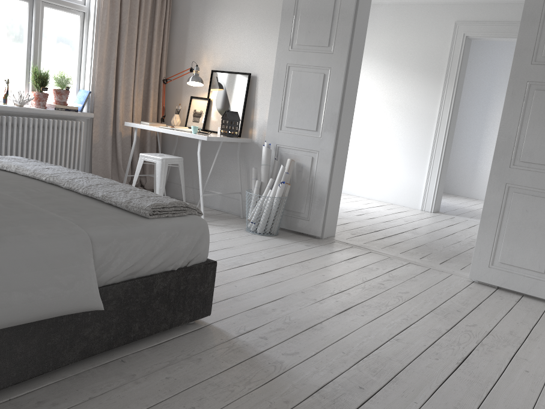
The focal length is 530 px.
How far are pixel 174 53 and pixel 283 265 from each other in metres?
3.00

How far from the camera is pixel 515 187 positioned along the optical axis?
3.81 metres

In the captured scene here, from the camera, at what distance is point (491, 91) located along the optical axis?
9.36m

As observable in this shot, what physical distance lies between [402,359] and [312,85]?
279cm

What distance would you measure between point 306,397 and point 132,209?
3.50ft

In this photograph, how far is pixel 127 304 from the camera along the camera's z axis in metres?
2.15

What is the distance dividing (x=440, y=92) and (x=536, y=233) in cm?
379

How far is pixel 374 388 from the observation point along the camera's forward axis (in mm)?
2188

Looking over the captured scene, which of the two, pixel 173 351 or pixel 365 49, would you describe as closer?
pixel 173 351

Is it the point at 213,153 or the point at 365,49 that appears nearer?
the point at 213,153

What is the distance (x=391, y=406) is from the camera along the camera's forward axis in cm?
207

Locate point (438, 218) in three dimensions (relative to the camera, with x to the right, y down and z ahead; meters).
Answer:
(2.12, 0.18, 6.83)

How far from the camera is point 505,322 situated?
323cm

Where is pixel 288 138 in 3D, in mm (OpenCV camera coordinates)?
(145, -596, 4789)

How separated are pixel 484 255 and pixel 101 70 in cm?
379

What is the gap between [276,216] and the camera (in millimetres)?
4667

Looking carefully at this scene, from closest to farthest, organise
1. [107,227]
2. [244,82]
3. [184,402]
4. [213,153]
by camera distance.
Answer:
1. [184,402]
2. [107,227]
3. [244,82]
4. [213,153]

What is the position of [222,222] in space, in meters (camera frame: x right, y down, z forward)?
(-0.46, 0.17, 4.91)

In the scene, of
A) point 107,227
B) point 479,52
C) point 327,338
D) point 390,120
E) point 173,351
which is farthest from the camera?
point 479,52

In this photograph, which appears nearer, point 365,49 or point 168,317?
point 168,317

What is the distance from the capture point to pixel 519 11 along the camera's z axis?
257 inches

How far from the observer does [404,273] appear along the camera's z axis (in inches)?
158

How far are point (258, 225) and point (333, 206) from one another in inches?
28.9
